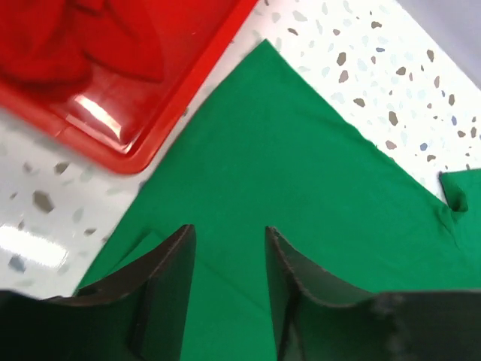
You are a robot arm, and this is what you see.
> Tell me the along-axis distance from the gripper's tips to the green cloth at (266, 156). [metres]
The remaining forward travel before the fingers are even with the green cloth at (266, 156) is 0.163 metres.
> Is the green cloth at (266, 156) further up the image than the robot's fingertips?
Yes.
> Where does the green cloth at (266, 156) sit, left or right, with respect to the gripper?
Horizontally, the green cloth at (266, 156) is offset from the gripper to the right.
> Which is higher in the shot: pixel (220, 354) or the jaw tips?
The jaw tips are higher in the shot.
